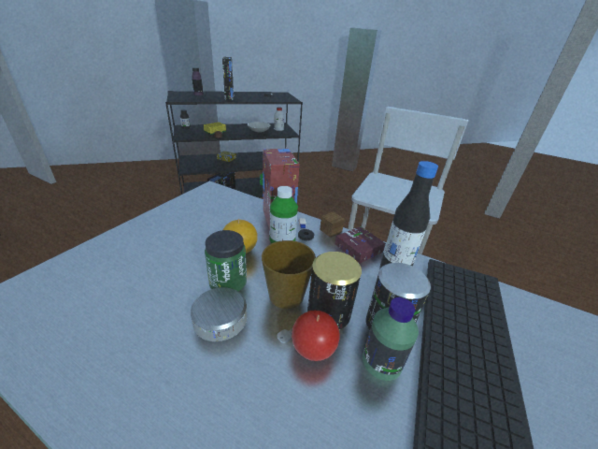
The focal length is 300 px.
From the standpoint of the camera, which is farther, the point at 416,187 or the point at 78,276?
the point at 78,276

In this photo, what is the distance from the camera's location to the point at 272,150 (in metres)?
0.685

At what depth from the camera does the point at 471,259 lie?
1942 mm

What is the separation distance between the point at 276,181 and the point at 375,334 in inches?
14.55

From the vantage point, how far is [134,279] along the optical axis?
21.56 inches

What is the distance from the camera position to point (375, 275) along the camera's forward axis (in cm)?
59.8

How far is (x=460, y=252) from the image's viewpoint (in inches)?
78.85

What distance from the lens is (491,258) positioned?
196.5cm

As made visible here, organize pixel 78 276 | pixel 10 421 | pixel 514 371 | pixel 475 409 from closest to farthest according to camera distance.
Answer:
pixel 475 409
pixel 514 371
pixel 78 276
pixel 10 421

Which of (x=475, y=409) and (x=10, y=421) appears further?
(x=10, y=421)

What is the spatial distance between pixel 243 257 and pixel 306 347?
183mm

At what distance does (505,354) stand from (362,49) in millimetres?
2615

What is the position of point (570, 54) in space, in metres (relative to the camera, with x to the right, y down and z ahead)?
(1.638, -1.024, 1.802)

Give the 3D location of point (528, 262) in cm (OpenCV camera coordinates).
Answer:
(150.3, 24.8, 195.7)

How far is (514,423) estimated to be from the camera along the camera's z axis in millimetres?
367

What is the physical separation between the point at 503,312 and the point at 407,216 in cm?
23.6

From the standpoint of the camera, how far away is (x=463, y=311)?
51.1cm
